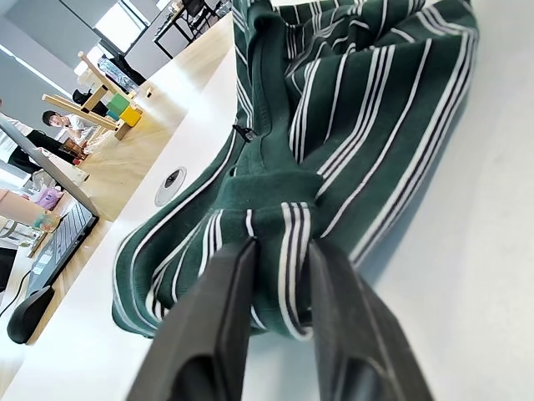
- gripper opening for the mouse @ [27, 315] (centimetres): 4.7
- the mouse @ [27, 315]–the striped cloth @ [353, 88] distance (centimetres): 58.4
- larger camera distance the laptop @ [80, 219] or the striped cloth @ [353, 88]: laptop
